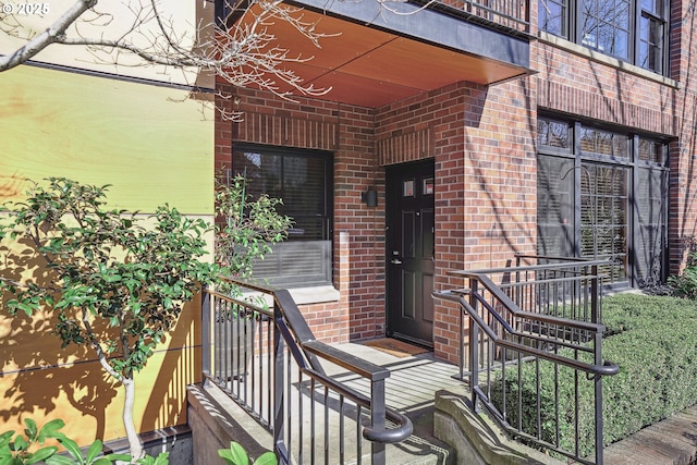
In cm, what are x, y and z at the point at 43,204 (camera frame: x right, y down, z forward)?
(-164, -15, 238)

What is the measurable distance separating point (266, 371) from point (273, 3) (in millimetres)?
2920

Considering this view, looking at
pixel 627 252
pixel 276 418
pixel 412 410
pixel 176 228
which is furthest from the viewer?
pixel 627 252

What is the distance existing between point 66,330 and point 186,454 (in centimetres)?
119

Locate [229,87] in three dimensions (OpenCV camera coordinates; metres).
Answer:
(-1.12, -1.36, 4.17)

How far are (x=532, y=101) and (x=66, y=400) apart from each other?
490 cm

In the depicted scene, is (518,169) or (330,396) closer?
(330,396)

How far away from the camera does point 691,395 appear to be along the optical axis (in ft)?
11.5

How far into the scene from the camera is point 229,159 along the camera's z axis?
4180mm

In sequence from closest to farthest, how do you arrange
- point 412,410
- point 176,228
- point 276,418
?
point 276,418, point 176,228, point 412,410

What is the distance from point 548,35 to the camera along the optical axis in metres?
4.97

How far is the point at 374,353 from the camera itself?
4.62 m

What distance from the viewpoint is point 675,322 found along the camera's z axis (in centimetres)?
415

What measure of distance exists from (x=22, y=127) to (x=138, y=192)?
2.34 ft

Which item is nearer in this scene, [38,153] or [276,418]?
[276,418]

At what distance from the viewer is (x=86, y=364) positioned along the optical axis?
2773mm

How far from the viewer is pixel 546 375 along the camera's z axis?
2.84 m

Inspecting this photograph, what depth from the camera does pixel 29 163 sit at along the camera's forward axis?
262 centimetres

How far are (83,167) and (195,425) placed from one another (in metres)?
1.82

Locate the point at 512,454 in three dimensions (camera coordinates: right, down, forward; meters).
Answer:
(0.87, 1.18, 2.37)

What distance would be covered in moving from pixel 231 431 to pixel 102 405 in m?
0.91

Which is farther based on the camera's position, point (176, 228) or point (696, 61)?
point (696, 61)

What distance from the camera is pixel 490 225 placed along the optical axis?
4.41 meters
